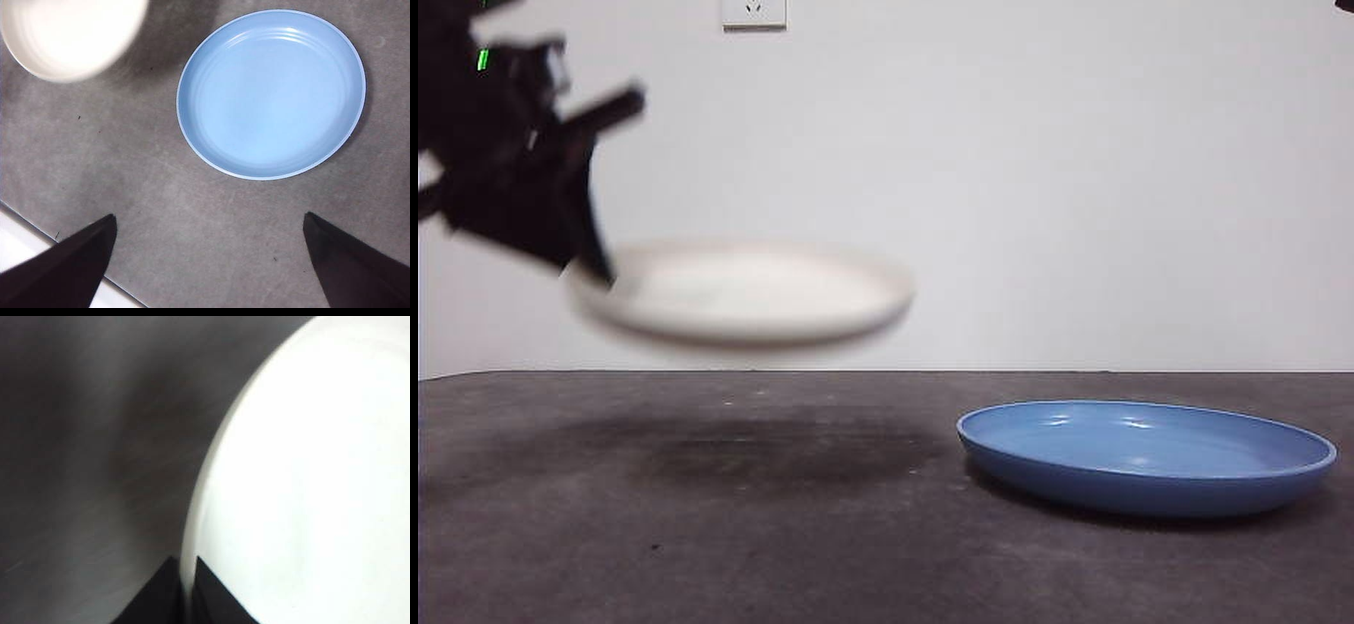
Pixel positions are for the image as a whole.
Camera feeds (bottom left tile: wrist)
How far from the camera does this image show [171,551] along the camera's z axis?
0.24 meters

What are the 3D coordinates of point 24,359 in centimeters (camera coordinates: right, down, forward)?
(-10.4, -6.4, 22.8)

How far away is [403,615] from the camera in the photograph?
0.20m

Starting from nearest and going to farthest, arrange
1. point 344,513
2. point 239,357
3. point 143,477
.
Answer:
point 344,513, point 143,477, point 239,357

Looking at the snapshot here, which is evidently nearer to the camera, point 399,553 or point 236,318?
point 399,553

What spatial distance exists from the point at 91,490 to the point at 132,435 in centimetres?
4.3

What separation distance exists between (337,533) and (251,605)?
50 millimetres

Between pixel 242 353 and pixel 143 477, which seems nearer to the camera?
pixel 143 477

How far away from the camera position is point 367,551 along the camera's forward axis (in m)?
0.18

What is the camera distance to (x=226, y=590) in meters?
0.10

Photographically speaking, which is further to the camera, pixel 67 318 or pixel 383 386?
pixel 67 318

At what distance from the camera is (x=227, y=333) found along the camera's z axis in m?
0.29

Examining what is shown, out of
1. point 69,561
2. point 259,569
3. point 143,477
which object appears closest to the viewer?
point 259,569

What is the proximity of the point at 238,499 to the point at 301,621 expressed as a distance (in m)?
0.06

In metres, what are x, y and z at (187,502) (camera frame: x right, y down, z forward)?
(-0.011, 0.021, 0.251)

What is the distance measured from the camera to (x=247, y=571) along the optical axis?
135 mm

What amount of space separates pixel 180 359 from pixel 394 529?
0.17m

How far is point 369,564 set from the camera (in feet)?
0.59

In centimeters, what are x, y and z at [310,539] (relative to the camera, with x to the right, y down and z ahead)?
(3.9, 2.6, 15.2)

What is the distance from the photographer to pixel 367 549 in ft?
0.58

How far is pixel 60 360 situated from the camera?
0.24 metres

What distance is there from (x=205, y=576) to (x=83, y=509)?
0.446 ft

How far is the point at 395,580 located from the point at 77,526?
0.16 meters
